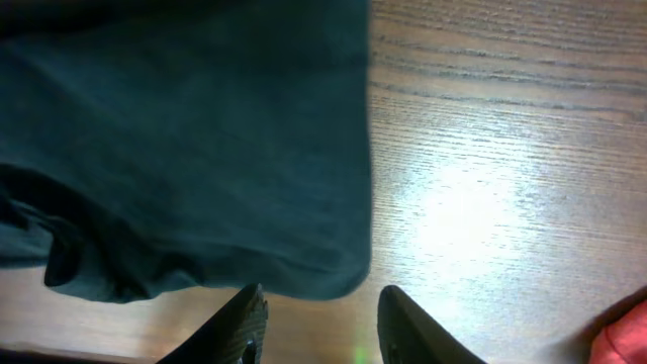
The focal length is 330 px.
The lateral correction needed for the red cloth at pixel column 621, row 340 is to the right.
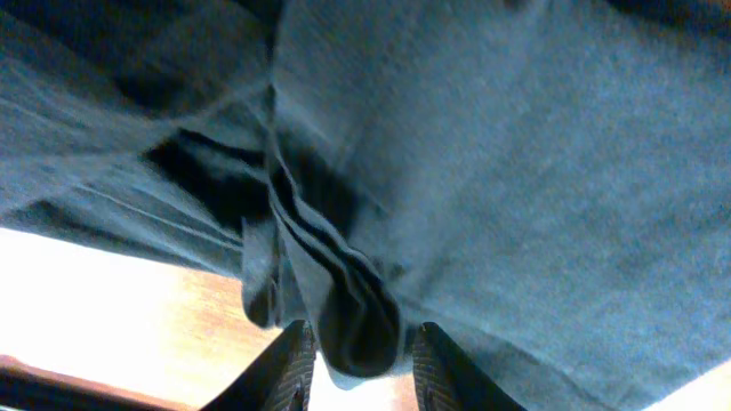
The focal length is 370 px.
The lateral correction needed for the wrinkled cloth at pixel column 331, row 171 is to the left.
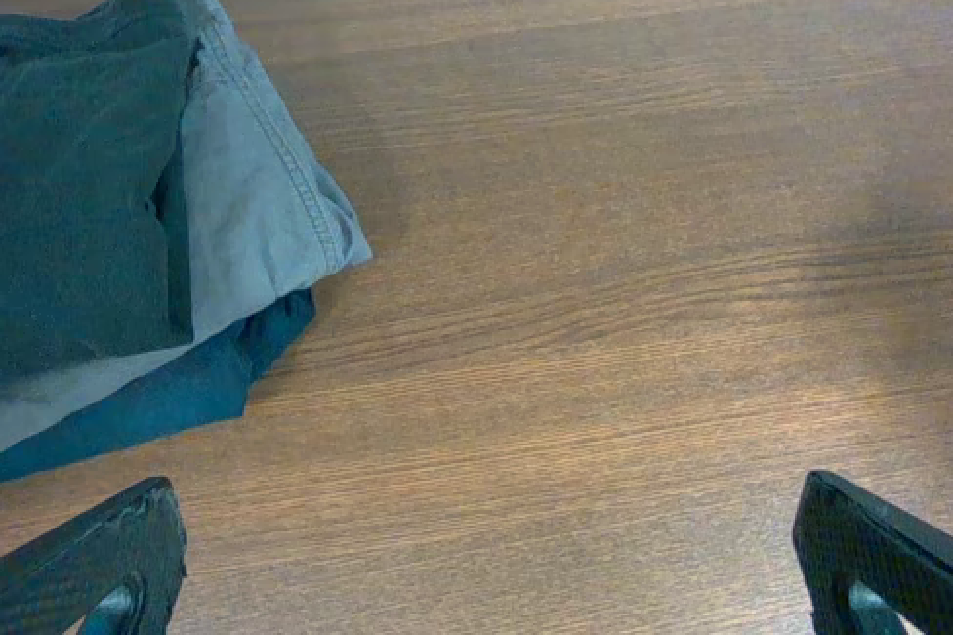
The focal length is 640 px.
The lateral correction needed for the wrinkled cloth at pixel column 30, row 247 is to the left.
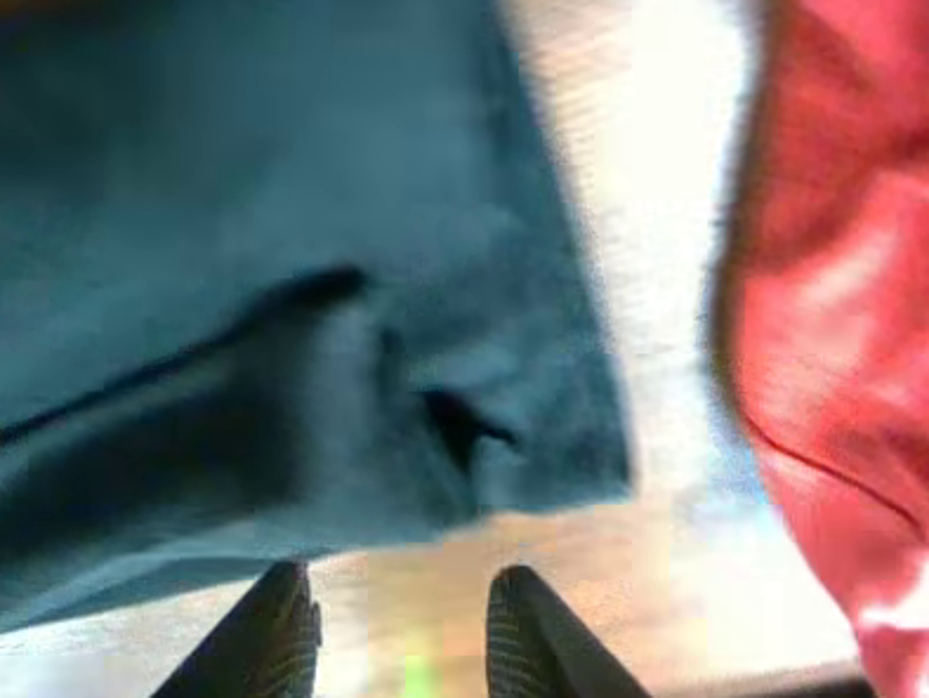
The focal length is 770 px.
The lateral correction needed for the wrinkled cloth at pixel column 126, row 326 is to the left.
